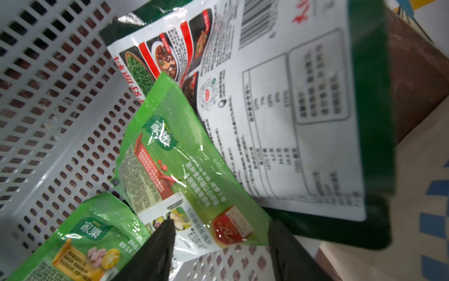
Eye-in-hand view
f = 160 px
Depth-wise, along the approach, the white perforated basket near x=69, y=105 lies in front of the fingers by 10.3 centimetres.
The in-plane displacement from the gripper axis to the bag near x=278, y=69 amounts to 2.3 centimetres right and 8.2 centimetres up.
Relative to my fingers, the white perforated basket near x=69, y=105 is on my left.
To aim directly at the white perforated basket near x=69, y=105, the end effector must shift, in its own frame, up.
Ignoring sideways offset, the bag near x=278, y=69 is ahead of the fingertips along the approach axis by 0.7 centimetres.
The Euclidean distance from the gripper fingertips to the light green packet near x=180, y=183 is 3.8 centimetres.
